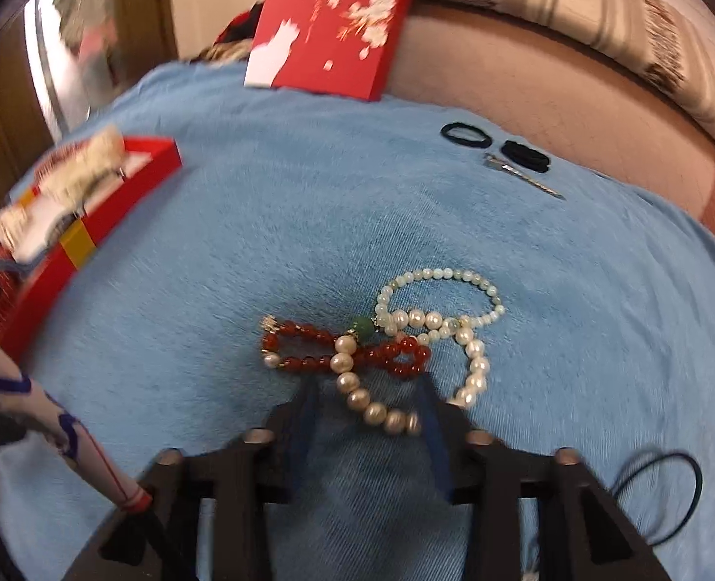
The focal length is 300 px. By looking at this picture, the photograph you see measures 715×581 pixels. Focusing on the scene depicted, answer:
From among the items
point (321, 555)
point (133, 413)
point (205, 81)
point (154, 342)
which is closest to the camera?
point (321, 555)

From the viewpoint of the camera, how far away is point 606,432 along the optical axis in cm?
10.4

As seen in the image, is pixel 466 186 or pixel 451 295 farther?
pixel 466 186

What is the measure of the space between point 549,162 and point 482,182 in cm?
10.8

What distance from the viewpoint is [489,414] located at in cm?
11.7

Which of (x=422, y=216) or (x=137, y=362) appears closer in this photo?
(x=137, y=362)

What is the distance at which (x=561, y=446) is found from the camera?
104 millimetres

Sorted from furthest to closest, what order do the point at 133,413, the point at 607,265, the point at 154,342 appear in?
the point at 607,265
the point at 154,342
the point at 133,413

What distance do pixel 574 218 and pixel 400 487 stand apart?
0.242 metres

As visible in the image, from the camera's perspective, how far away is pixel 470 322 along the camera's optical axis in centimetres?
14.2

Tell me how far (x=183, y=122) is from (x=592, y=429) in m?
0.474

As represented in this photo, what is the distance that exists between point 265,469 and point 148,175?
252 mm

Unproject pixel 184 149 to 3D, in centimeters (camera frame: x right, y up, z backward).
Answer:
(-17.9, 14.7, -24.9)

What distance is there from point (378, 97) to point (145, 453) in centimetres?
42.5

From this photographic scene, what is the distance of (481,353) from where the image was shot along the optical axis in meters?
0.134

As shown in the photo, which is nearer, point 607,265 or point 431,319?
point 431,319

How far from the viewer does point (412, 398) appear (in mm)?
124

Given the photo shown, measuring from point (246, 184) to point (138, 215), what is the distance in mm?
98

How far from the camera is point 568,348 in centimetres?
13.4

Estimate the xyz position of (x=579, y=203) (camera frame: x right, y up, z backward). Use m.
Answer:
(0.209, 0.085, -0.218)

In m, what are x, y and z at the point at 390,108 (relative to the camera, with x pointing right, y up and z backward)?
(0.039, 0.223, -0.317)

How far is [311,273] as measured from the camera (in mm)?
156

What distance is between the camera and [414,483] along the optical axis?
101 millimetres
